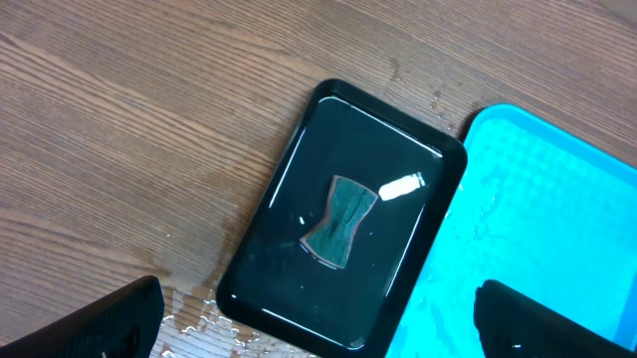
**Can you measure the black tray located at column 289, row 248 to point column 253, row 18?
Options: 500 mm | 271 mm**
271 mm

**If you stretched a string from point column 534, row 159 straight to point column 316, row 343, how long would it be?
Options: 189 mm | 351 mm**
351 mm

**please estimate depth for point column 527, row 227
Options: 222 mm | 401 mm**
401 mm

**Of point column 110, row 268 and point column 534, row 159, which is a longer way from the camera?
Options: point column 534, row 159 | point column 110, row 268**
point column 534, row 159

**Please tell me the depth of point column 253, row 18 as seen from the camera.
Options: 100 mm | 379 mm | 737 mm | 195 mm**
379 mm

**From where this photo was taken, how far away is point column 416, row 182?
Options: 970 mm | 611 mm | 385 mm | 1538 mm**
385 mm

